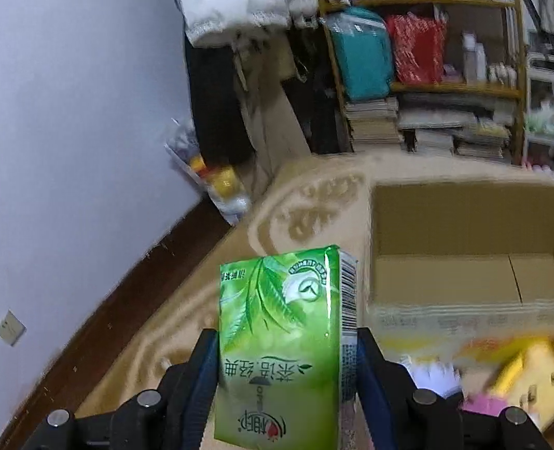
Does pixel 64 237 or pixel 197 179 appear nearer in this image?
pixel 64 237

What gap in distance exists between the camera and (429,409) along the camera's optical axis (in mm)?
65

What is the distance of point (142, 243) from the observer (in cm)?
117.1

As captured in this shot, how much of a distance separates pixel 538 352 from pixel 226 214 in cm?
124.8

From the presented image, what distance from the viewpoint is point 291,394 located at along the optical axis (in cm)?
9.3

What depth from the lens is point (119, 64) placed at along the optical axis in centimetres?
95.1

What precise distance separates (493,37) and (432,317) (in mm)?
1303

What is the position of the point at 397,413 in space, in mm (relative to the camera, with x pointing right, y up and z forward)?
(31, -48, 68)

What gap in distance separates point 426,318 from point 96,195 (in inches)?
42.67

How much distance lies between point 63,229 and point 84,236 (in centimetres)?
9.0

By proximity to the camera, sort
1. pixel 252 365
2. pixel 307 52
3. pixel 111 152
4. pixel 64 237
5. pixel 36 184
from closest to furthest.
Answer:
1. pixel 252 365
2. pixel 36 184
3. pixel 64 237
4. pixel 111 152
5. pixel 307 52

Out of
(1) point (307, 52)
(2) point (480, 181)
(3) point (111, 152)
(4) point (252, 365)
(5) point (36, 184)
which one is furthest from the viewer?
(1) point (307, 52)

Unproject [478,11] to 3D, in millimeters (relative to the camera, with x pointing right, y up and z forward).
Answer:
(759, 855, 848)

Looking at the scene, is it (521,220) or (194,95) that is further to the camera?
(194,95)

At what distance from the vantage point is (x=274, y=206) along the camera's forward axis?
0.562m

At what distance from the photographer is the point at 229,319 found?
115 millimetres

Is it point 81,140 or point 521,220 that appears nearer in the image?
point 521,220

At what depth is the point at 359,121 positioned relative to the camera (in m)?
1.124

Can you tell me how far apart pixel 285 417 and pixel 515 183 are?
301 mm

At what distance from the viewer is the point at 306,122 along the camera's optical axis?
119.6 cm

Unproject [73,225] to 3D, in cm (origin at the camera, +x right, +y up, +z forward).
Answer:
(-67.9, 1.5, 91.8)

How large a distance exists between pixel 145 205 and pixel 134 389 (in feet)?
3.106

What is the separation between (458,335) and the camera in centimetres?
19.8
